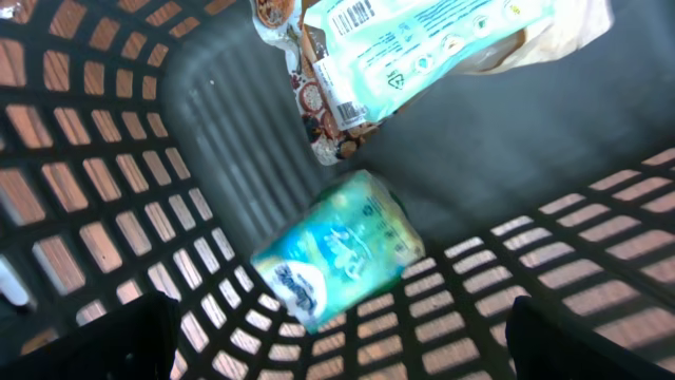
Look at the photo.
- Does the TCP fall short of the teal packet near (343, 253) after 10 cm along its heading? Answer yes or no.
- No.
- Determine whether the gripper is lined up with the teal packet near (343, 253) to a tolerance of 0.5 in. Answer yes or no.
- No.
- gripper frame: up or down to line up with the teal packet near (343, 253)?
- Down.
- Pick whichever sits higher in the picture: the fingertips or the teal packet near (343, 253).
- The teal packet near (343, 253).
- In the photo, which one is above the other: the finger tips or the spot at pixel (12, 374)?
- The finger tips.
